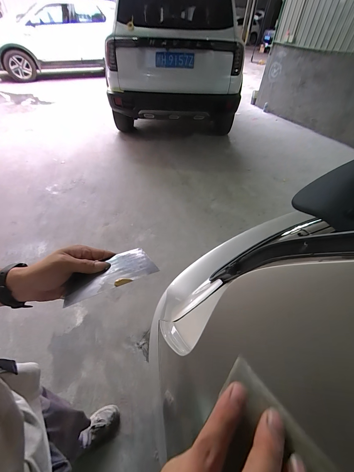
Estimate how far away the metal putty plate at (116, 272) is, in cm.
35.3
